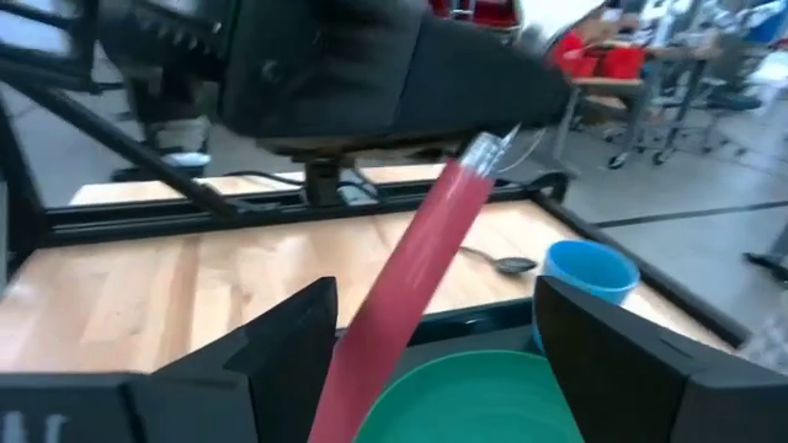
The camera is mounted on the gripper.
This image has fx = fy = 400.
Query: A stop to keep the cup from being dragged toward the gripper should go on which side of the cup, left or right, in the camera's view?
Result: Left
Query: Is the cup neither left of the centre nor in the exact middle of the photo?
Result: Yes
